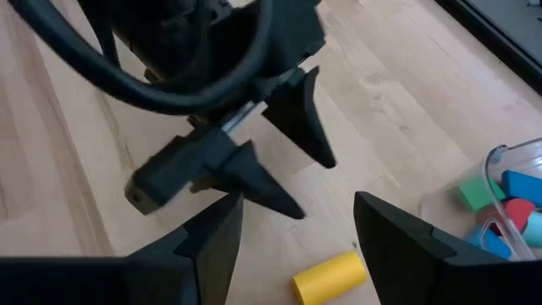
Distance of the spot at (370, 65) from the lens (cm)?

roughly 36.7 centimeters

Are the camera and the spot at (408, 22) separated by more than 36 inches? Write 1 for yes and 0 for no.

0

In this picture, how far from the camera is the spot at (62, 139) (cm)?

roughly 29.7 centimeters

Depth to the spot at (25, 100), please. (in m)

roughly 0.314 meters

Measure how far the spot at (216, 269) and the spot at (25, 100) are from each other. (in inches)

roughly 14.7 inches

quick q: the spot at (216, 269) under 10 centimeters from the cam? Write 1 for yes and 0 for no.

1

